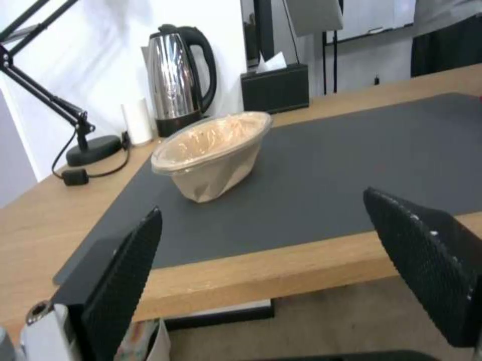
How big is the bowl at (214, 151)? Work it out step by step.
Real size: about 18.5 cm
Edges: (173, 180), (268, 114)
Size in the image = sqrt((268 - 173)^2 + (180 - 114)^2) = 116 px
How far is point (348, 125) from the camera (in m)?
0.542
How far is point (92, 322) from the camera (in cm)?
7.2
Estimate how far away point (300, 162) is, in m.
0.423
